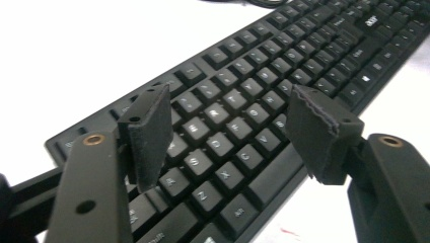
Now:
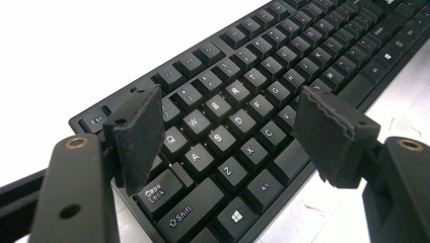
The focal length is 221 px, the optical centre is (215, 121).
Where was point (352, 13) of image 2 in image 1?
[333, 35]
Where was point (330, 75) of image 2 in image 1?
hidden
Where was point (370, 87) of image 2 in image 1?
[348, 109]
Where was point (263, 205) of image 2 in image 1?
[236, 230]
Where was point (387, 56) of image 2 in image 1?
[365, 78]
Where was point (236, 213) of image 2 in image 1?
[209, 239]
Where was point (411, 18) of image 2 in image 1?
[389, 41]
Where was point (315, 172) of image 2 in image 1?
[293, 195]
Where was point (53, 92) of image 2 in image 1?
[31, 111]
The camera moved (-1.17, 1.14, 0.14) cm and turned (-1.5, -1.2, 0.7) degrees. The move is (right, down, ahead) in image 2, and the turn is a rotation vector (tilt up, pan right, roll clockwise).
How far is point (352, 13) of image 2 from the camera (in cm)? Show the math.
In image 1: (333, 35)
Lens distortion: small
Corrected for the turn = (333, 35) rotated by (1.5, 1.2, -0.7) degrees = (339, 26)
Shift in x = 339 - 352 = -13 px
Pixels from centre = 339 - 215 = 124 px
Depth = (focal length * move right - pixels from centre * move ahead) / shift = (221 * (-1.17) - 124 * 0.14) / (-13) = (-258.57 - 17.36) / (-13) = -275.93 / (-13) = 21.2 cm
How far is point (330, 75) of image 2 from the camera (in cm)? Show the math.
In image 1: hidden, so can't triangulate
Depth ~ 17.1 cm
